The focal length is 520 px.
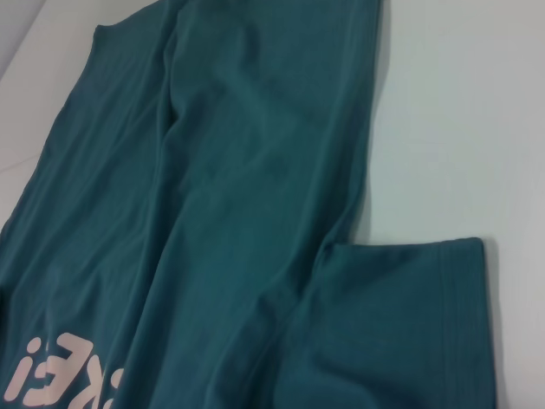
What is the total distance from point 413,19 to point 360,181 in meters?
0.130

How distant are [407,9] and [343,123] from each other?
3.98 inches

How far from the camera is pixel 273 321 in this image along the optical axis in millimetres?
287

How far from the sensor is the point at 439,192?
0.898ft

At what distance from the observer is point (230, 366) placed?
0.281 metres

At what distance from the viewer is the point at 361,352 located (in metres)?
0.249

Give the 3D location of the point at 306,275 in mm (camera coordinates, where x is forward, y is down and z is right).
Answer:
(292, 39, 19)

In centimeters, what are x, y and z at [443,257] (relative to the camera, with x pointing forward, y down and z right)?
(25.1, 2.5, 8.1)

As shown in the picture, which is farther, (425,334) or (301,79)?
(301,79)

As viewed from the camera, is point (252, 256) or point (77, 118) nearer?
point (252, 256)

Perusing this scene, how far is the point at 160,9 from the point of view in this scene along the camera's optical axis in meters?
0.651

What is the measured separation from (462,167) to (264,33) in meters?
0.257

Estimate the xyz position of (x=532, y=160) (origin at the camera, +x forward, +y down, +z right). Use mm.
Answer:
(252, -21, 124)

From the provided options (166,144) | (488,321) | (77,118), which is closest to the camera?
(488,321)

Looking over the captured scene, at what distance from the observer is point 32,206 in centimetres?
58.3

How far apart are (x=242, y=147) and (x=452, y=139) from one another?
0.166 meters

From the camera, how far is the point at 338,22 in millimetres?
407

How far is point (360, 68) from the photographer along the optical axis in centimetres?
36.0

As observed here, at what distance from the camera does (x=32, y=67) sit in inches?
35.49

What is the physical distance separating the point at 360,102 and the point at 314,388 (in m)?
0.183

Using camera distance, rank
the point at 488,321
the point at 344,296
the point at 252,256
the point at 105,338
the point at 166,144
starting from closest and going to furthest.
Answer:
1. the point at 488,321
2. the point at 344,296
3. the point at 252,256
4. the point at 105,338
5. the point at 166,144

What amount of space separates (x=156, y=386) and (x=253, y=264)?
91 millimetres

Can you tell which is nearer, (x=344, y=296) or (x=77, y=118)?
(x=344, y=296)
